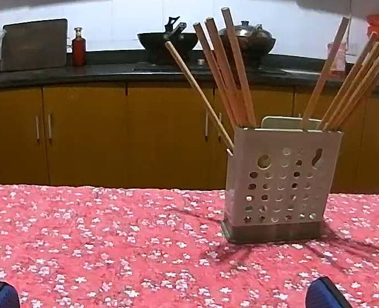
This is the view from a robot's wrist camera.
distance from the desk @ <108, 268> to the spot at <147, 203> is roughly 0.169 m
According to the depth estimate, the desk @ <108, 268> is 0.345 m from the camera.
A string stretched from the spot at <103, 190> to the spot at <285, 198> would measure 0.289 m.
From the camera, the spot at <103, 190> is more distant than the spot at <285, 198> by 0.139 m.
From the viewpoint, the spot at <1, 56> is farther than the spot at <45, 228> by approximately 1.395 m.
